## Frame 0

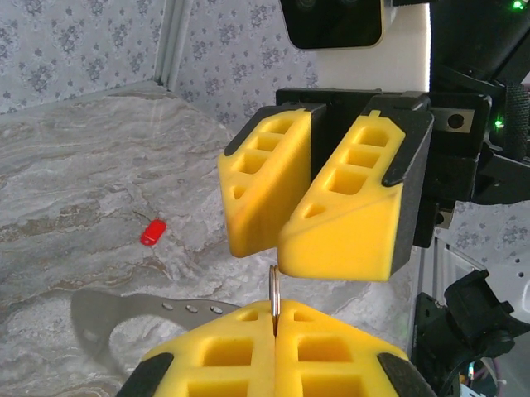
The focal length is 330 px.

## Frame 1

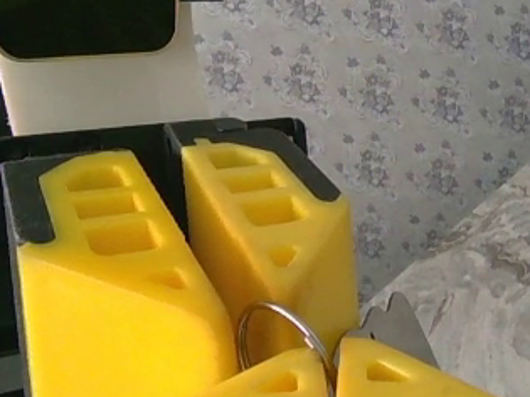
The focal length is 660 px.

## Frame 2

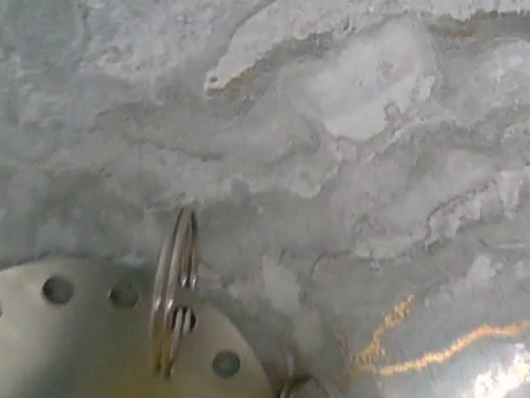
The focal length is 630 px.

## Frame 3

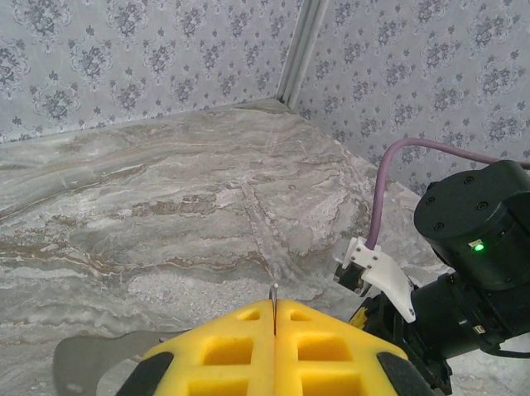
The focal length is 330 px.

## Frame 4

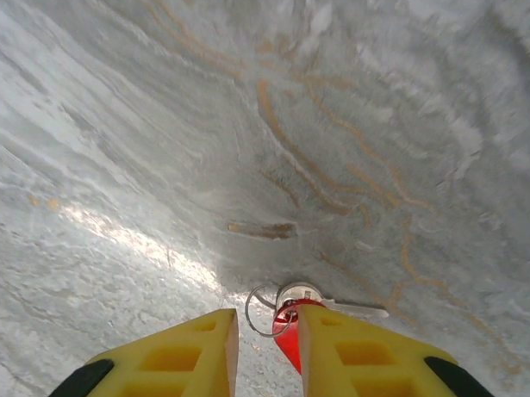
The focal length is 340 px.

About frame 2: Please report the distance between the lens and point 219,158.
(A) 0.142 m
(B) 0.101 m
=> (B)
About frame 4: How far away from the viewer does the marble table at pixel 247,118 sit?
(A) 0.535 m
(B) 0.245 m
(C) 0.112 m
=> (C)
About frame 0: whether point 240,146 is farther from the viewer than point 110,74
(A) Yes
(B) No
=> (B)
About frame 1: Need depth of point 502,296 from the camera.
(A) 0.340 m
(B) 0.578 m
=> (B)
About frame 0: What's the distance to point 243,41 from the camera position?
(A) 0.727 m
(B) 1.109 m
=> (A)
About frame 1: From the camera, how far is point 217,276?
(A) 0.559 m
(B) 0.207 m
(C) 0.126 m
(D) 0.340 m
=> (C)
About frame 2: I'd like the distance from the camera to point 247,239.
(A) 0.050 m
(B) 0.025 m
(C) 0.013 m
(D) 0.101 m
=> (D)
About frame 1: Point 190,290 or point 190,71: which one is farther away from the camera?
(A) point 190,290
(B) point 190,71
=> (B)
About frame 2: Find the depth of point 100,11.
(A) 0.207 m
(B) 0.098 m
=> (B)
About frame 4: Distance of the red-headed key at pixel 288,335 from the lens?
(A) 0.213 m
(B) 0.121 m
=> (B)
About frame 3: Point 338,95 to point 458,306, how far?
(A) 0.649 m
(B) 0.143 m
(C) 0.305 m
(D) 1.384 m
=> (A)
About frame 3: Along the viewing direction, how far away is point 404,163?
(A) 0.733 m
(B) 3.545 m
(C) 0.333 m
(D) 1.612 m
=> (A)
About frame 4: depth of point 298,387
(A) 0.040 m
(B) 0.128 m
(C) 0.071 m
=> (B)
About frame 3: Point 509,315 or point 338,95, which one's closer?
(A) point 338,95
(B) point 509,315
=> (B)
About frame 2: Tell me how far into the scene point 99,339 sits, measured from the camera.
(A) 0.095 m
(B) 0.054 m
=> (A)
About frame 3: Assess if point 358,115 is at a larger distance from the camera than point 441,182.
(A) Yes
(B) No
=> (A)
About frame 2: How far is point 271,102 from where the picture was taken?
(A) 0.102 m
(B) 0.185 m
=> (A)
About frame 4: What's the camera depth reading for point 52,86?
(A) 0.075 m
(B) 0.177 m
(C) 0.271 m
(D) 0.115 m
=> (D)
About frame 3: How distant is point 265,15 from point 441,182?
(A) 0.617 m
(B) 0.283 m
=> (A)
